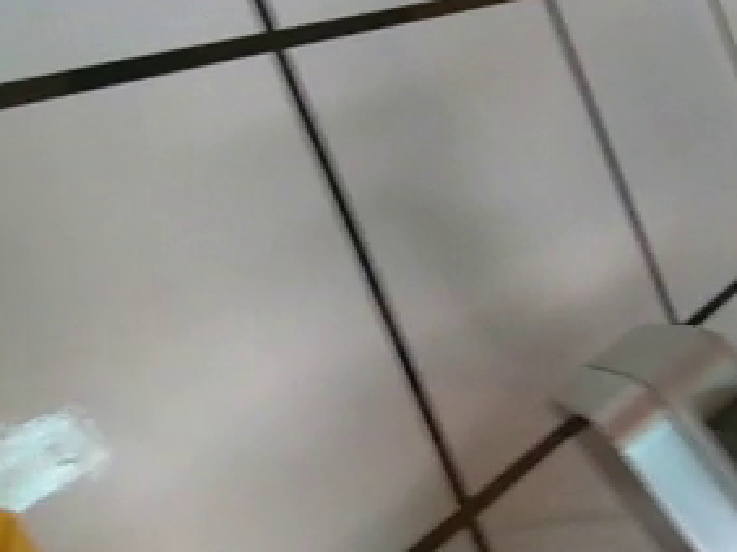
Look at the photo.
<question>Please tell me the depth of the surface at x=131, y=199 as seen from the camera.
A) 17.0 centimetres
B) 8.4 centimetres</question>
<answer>A</answer>
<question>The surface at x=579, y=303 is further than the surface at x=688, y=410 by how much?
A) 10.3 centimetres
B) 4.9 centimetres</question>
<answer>A</answer>
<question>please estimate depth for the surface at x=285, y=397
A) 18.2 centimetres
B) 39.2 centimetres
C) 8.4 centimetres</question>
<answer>A</answer>
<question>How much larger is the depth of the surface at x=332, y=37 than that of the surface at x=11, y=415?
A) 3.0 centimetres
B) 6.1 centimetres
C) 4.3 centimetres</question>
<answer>B</answer>
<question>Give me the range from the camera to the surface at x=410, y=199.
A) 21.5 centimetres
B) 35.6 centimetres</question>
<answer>A</answer>
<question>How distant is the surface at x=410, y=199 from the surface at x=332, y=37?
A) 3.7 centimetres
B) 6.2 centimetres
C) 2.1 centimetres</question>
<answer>A</answer>
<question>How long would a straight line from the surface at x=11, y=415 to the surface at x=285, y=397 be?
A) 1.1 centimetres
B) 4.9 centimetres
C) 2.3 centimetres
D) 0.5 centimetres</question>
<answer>B</answer>
